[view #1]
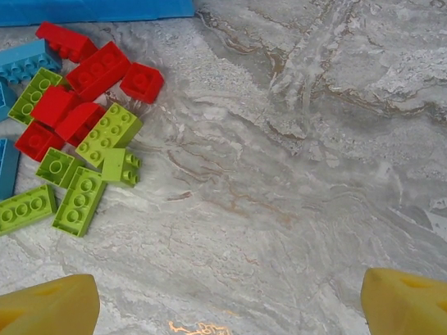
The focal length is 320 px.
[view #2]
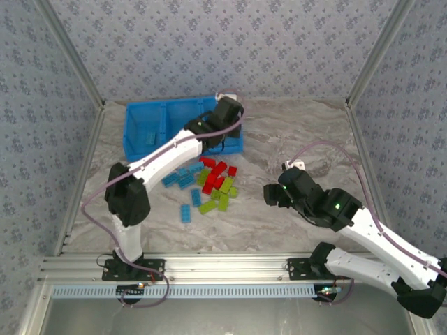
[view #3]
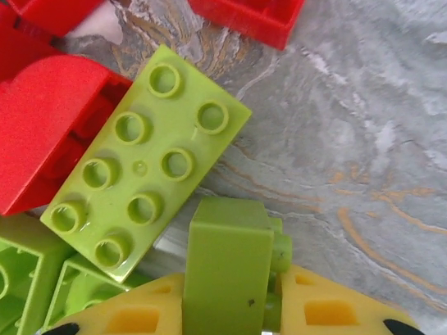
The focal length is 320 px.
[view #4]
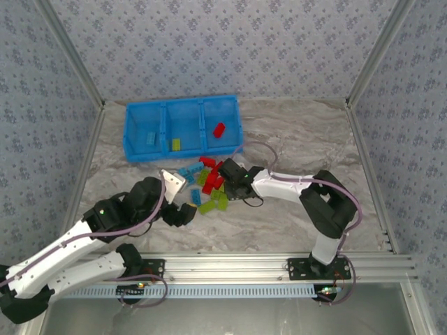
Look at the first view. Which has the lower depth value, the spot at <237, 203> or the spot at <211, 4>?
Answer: The spot at <237, 203>.
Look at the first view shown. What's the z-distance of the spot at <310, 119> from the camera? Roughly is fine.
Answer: 0.31 m.
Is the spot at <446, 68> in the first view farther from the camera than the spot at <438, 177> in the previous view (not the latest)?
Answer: Yes.
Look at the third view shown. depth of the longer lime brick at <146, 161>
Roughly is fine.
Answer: 0.09 m.
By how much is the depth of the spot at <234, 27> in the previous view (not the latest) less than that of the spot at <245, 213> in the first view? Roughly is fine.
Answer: 0.20 m.
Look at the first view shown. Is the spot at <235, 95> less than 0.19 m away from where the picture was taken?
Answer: No.
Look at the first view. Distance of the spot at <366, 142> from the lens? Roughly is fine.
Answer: 0.30 m.
